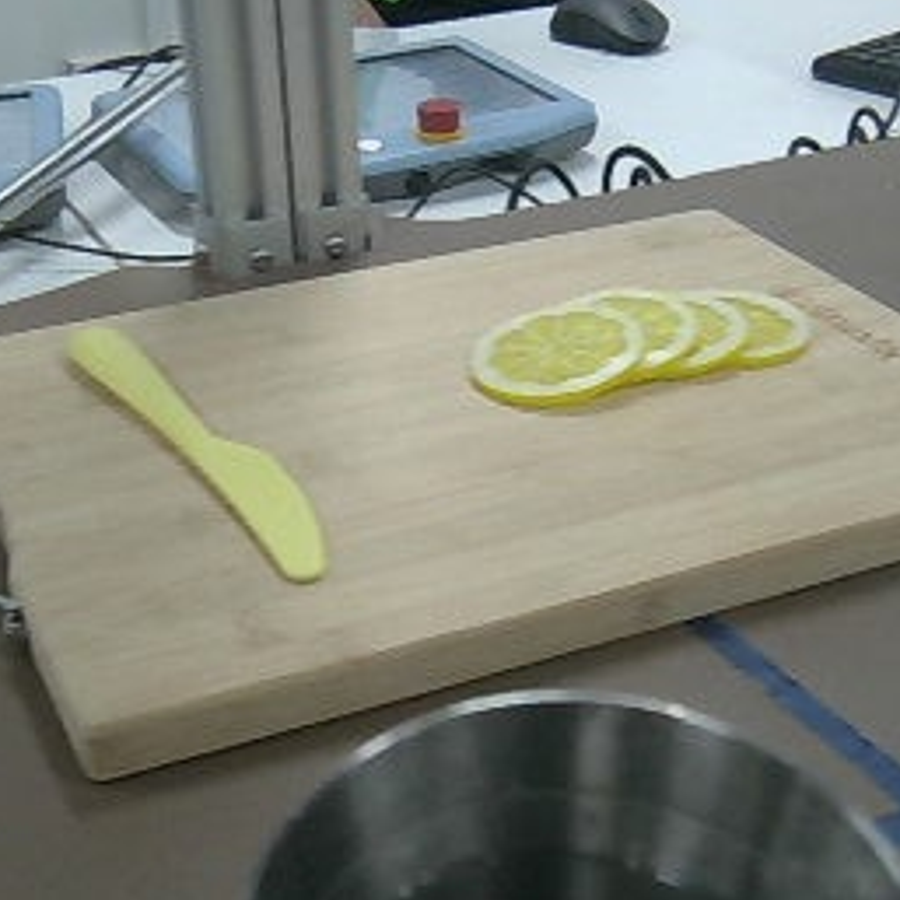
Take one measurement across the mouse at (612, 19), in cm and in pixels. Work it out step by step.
True span ≈ 9.7 cm
Edge pixels: (553, 8), (667, 30)
Span in pixels = √((667 - 553)² + (30 - 8)²) = 116 px
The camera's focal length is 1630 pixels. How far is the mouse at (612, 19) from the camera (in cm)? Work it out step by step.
Distance from the camera = focal length × true span / span in pixels = 1630 × 9.7 / 116 = 136.3 cm
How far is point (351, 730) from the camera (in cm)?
41.0
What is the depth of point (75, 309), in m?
0.618
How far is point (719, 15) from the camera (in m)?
1.413
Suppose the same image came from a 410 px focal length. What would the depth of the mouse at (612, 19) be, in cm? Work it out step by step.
Distance from the camera = focal length × true span / span in pixels = 410 × 9.7 / 116 = 34.3 cm
